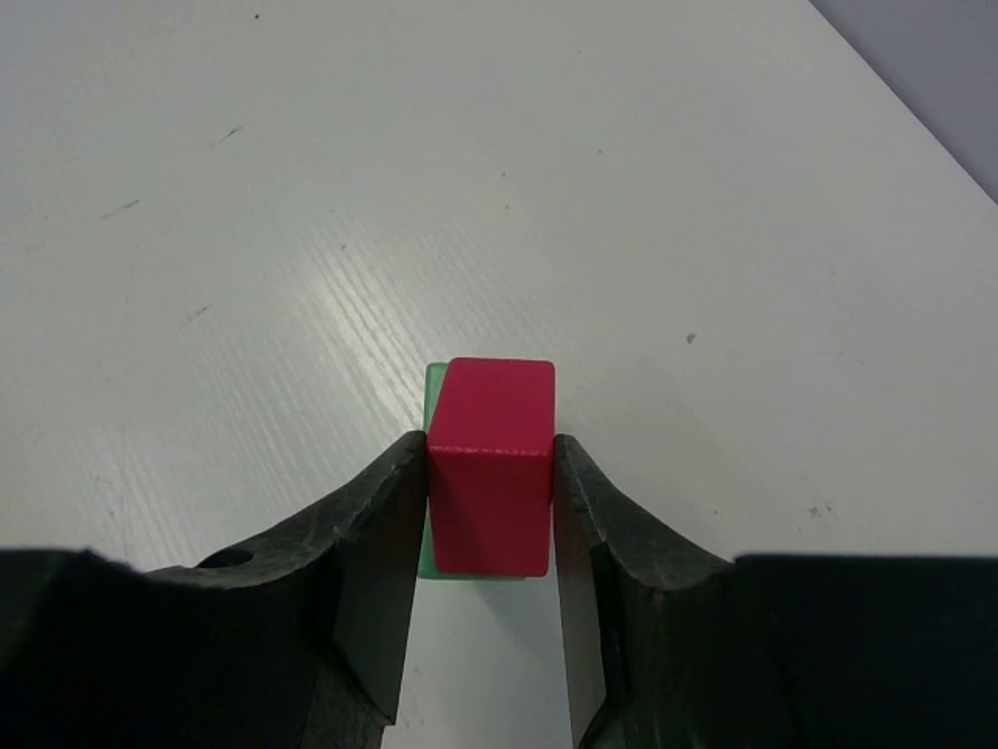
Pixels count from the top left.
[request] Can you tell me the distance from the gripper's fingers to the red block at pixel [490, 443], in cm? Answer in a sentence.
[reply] Distance from the claw tips to the red block at pixel [490, 443] is estimated at 0.6 centimeters.
